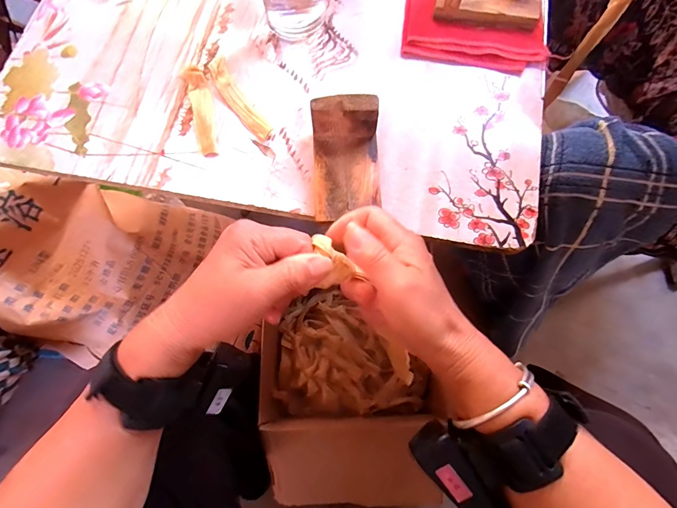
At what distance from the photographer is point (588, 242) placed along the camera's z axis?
1.369 ft

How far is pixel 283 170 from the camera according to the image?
1.187 feet

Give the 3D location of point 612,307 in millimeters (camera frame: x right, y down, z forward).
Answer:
(572, 111, 740)

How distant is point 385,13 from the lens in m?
0.414

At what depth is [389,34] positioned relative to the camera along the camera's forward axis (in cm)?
40.4

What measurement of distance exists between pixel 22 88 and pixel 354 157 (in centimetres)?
38.5

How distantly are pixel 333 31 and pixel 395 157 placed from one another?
0.179 metres

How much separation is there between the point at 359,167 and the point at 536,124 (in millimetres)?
197

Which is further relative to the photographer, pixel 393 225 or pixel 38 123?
pixel 38 123

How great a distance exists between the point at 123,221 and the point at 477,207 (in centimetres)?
49.4

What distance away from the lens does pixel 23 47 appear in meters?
0.414

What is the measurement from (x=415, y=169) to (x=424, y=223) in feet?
0.194

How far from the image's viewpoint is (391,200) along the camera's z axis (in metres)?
0.347

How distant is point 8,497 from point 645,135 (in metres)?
0.637

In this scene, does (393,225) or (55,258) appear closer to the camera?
(393,225)

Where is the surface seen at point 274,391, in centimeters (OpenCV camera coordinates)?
(-11.0, 23.7, 61.0)

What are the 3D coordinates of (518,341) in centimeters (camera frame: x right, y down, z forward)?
(30.4, 14.9, 59.9)

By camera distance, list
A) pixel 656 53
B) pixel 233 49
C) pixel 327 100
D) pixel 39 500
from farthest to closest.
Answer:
pixel 656 53, pixel 233 49, pixel 327 100, pixel 39 500

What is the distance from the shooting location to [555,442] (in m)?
0.216

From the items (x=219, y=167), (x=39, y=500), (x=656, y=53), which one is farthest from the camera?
(x=656, y=53)

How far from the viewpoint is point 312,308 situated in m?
0.687

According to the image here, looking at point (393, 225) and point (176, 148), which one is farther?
point (176, 148)

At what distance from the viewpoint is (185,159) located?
0.369 metres
